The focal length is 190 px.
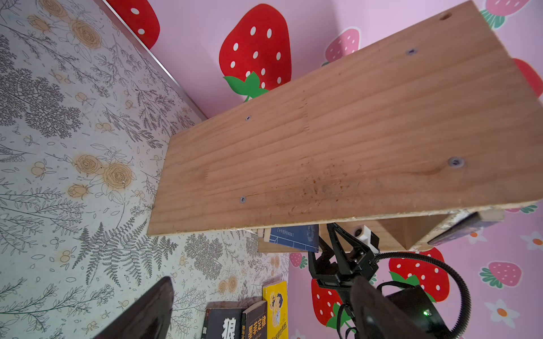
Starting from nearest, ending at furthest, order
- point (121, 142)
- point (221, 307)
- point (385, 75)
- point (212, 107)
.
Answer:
1. point (385, 75)
2. point (121, 142)
3. point (221, 307)
4. point (212, 107)

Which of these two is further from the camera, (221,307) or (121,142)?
(221,307)

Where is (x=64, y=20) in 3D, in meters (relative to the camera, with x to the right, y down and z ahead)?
(-0.303, -0.222, 0.288)

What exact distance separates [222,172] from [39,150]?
0.230m

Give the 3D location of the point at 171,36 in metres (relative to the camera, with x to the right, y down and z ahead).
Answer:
(-0.196, -0.276, 0.399)

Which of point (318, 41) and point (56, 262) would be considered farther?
point (318, 41)

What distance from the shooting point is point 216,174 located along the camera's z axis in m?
0.299

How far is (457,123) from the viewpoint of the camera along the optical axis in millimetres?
163

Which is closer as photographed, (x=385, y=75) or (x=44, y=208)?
(x=385, y=75)

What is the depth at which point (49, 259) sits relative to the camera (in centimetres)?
23.2

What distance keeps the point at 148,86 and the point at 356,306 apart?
0.470 m

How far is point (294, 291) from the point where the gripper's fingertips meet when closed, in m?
0.829

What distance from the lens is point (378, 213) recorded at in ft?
0.563

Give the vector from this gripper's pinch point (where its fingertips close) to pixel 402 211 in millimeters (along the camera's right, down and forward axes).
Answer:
(118, -22, 67)

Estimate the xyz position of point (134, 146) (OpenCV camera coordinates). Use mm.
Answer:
(-236, -50, 344)

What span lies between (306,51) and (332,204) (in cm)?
33.9

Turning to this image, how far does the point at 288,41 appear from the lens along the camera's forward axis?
38.7cm

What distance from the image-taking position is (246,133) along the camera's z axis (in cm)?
29.8

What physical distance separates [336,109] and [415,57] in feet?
0.297

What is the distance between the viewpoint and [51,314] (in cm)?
22.5

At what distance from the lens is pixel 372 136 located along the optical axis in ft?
0.647

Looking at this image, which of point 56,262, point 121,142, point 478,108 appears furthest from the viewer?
point 121,142

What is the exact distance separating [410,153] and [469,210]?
57mm

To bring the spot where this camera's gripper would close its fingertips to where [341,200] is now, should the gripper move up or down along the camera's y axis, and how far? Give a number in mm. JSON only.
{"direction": "up", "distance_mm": 27}

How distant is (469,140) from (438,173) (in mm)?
34

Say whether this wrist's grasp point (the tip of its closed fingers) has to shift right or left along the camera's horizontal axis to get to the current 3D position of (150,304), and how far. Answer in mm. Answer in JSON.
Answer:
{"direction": "left", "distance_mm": 45}

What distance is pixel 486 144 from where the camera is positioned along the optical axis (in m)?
0.148
